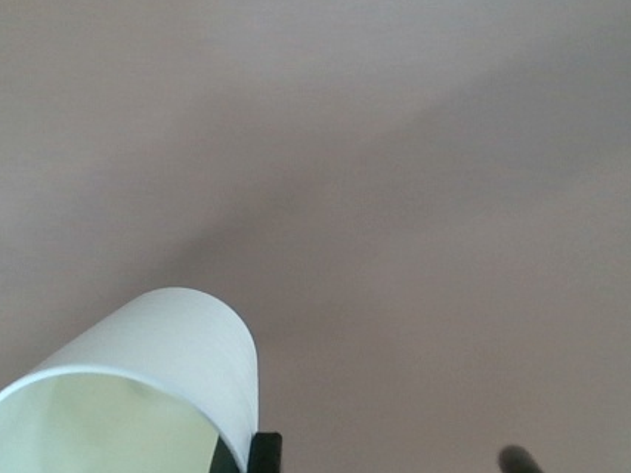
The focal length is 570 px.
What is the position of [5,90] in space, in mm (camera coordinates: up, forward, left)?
(85, 325, 181)

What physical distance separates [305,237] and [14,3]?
8.30 inches

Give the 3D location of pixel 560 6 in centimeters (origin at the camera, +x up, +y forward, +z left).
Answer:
(12.2, 31.1, -13.0)

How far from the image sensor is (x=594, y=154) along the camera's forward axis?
1.097 ft

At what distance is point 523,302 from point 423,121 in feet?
0.428

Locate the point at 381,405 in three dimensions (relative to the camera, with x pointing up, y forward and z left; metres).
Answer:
(-0.114, 0.385, -0.045)

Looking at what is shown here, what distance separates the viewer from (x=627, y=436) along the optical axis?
15.35 inches

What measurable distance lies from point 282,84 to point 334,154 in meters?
0.049

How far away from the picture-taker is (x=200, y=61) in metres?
0.320

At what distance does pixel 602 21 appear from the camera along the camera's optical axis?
314 mm

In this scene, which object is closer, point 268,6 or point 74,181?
point 268,6

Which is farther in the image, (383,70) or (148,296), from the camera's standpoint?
(383,70)

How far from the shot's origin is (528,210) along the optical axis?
1.129ft

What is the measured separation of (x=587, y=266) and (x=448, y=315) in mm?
88

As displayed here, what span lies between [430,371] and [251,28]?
239 millimetres

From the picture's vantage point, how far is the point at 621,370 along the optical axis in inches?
14.76

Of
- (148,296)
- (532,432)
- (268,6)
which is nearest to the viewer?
(148,296)

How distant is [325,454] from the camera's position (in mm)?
398

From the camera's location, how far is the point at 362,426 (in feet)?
1.280

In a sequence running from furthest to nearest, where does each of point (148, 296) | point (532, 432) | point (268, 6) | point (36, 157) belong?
point (532, 432), point (36, 157), point (268, 6), point (148, 296)

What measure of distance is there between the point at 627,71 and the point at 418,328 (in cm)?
18.8

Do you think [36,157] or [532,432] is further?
[532,432]

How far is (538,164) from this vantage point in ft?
1.103
